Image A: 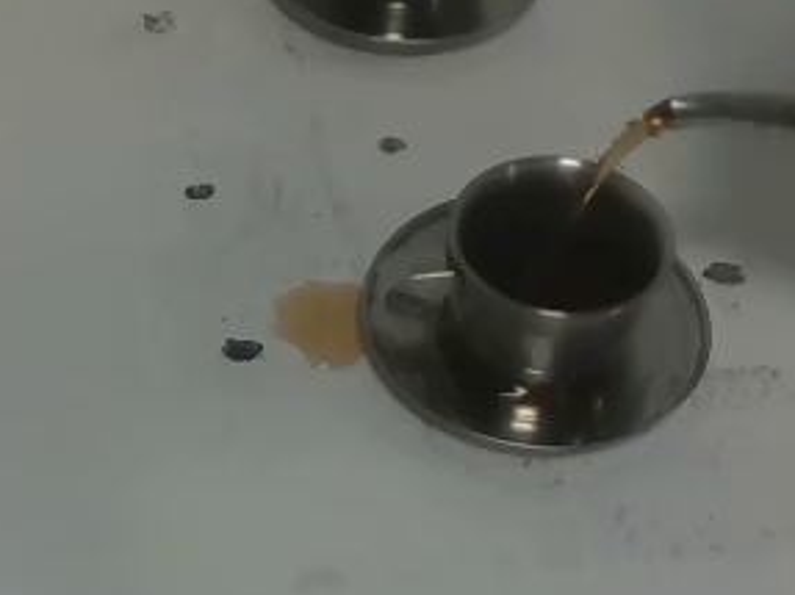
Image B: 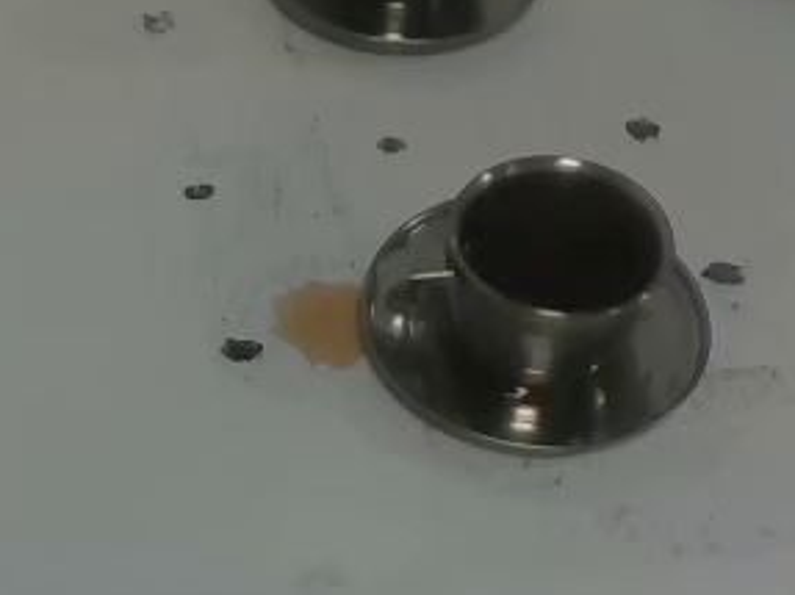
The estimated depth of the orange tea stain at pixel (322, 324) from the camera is 0.46 m.
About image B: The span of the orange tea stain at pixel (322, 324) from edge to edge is 0.02 m.
